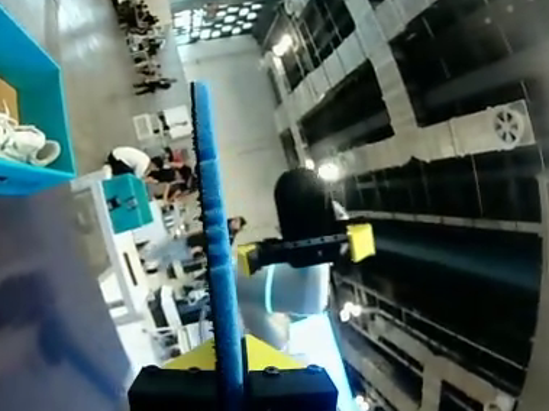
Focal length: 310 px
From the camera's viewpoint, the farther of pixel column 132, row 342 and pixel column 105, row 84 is pixel column 105, row 84.
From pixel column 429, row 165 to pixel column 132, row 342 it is 610 centimeters.
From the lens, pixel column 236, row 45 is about 855 centimeters away.
